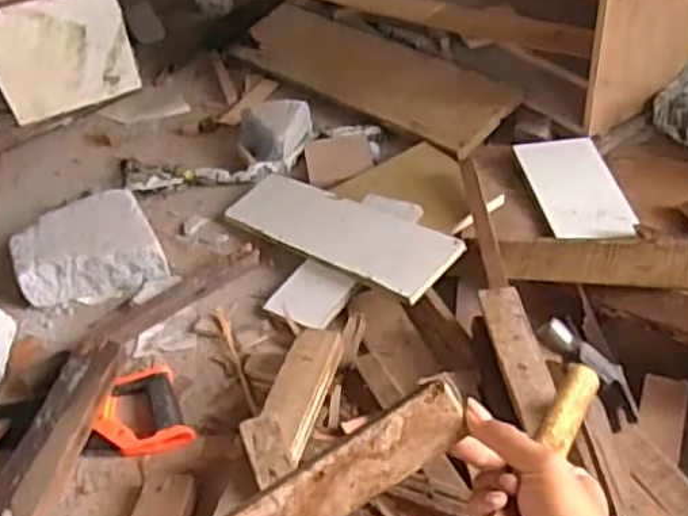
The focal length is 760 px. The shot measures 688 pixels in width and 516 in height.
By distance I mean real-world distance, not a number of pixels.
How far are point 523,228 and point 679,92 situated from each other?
0.44m

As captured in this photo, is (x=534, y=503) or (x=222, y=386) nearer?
(x=534, y=503)

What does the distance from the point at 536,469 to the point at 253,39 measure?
4.683 ft

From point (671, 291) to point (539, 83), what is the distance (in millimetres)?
641

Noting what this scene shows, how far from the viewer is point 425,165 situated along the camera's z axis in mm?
1226

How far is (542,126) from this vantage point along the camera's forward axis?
1.31 meters

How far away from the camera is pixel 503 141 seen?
1.34 m

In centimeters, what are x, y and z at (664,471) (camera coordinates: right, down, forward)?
(34.3, 22.9, 80.4)

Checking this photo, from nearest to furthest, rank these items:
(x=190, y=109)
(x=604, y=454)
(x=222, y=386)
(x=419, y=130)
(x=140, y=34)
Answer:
1. (x=604, y=454)
2. (x=222, y=386)
3. (x=419, y=130)
4. (x=190, y=109)
5. (x=140, y=34)

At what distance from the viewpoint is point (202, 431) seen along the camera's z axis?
0.94m

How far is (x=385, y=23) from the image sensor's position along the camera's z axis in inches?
63.35

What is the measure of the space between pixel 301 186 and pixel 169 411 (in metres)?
0.44

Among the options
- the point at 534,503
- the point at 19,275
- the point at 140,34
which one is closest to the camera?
the point at 534,503

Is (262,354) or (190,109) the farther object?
(190,109)

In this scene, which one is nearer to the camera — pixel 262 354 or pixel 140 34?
pixel 262 354

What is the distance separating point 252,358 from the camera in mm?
1020

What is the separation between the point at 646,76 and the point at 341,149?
536 mm

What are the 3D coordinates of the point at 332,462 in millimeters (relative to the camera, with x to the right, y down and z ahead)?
(-7, 126, 469)

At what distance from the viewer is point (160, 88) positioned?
1610mm

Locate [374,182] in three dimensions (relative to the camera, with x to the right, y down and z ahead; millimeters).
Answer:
(50, -125, 1252)

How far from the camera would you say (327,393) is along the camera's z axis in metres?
0.94

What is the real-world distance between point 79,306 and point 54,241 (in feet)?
0.34

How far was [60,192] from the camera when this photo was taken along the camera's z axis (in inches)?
54.97
